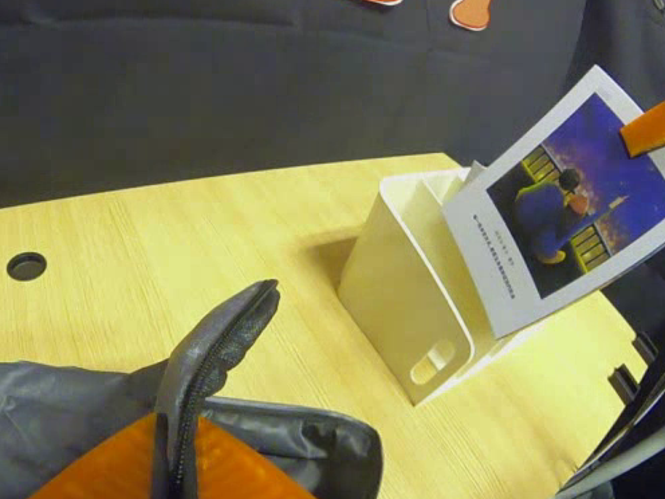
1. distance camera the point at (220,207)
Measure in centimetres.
69.8 centimetres
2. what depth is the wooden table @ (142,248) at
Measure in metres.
0.571 metres
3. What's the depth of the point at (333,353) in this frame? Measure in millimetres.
547 millimetres
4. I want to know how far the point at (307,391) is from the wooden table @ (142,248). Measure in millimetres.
325 millimetres
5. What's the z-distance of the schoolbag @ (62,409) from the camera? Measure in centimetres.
32.0 centimetres
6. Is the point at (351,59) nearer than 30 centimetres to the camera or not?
no
